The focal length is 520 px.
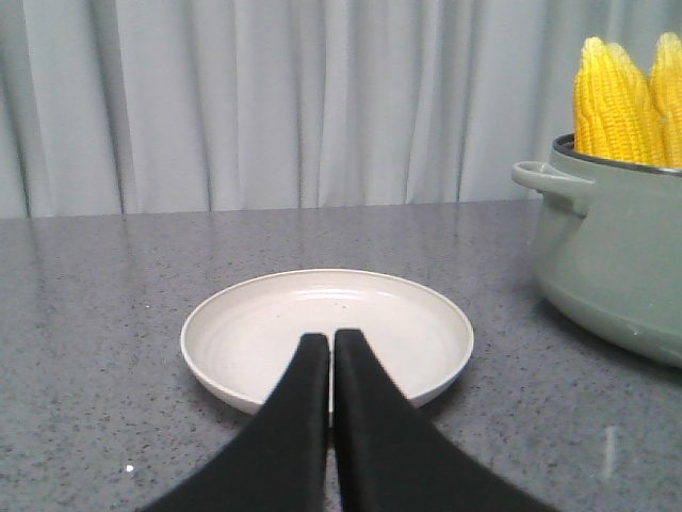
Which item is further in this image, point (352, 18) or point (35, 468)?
point (352, 18)

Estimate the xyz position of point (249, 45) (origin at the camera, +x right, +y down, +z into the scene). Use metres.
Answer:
(-0.102, -0.246, 0.688)

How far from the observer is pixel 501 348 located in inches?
15.40

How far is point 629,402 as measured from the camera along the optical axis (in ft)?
1.07

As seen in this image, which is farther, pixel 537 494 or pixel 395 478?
pixel 537 494

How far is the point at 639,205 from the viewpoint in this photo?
333mm

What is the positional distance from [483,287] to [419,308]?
113 mm

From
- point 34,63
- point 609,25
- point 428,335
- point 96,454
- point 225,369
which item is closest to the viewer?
point 96,454

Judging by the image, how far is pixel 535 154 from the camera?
2.652 ft

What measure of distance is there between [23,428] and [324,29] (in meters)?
0.58

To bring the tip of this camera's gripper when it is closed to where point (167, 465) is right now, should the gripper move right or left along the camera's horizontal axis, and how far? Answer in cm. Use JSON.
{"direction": "left", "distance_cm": 8.4}

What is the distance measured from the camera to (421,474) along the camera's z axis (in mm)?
66

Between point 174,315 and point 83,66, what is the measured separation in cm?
41.1

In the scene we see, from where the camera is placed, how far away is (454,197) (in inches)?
31.87

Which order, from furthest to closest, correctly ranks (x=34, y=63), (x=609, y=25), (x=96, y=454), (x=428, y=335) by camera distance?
(x=609, y=25) → (x=34, y=63) → (x=428, y=335) → (x=96, y=454)

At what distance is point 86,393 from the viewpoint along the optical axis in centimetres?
34.1

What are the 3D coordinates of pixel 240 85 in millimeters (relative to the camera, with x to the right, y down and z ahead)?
(-117, -198, 702)

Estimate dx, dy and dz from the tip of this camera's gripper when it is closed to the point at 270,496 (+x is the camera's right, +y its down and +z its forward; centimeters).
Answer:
(-0.7, -0.1, -6.0)

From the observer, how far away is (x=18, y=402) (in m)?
0.33

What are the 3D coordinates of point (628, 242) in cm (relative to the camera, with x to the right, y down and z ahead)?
(19.2, 0.5, 34.1)

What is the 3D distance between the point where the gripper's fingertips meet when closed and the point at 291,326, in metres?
0.29

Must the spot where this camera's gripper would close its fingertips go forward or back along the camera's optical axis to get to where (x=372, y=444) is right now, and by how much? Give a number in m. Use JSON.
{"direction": "back", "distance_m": 0.047}

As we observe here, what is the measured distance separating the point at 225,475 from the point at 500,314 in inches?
16.21

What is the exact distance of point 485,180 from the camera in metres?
0.80

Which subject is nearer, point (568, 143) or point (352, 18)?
point (568, 143)

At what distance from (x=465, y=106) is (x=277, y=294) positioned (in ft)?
1.56

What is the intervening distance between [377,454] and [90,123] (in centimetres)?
73.2
